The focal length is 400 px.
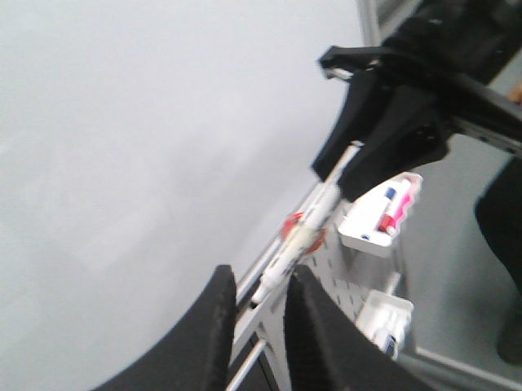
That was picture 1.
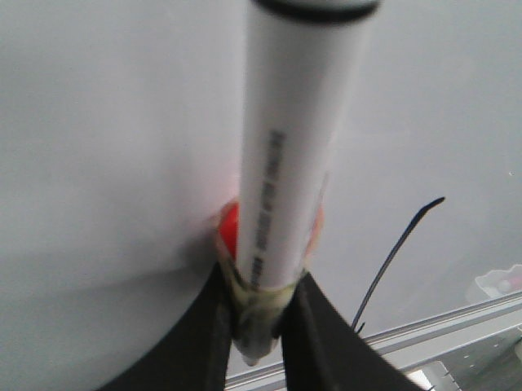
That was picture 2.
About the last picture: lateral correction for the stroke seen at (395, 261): right
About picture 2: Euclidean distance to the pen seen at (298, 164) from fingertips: 6.9 centimetres
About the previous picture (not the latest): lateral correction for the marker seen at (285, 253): 1.7 centimetres to the right
